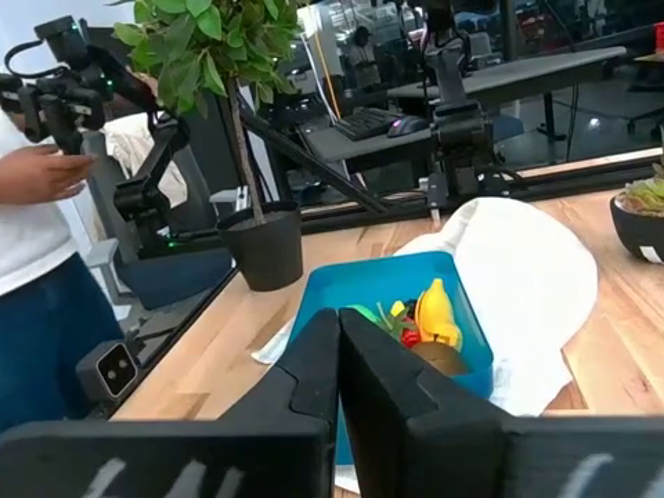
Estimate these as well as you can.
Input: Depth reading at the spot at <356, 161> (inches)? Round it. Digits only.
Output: 46
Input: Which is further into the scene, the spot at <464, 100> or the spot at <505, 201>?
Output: spot at <464, 100>
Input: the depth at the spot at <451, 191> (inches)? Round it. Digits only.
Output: 29
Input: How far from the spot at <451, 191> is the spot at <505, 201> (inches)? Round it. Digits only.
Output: 7
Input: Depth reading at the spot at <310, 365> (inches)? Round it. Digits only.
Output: 3
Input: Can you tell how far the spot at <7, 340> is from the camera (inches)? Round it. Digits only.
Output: 24
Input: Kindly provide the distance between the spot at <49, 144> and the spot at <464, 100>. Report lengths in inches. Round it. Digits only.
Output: 25
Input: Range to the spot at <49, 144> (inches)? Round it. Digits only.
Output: 25
